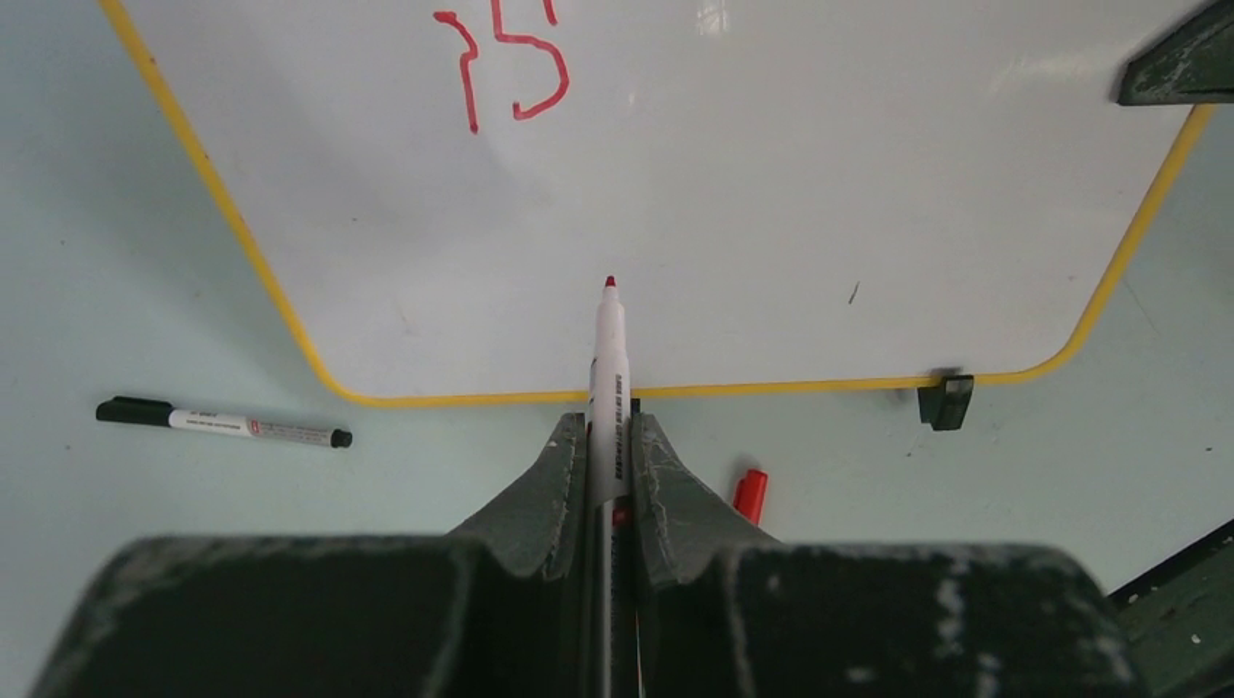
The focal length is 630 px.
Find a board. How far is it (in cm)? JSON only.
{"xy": [854, 178], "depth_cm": 22.1}
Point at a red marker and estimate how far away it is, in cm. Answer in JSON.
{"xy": [751, 486], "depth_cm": 31.9}
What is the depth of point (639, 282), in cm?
25.0
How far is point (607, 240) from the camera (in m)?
0.237
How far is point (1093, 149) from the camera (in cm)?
21.4
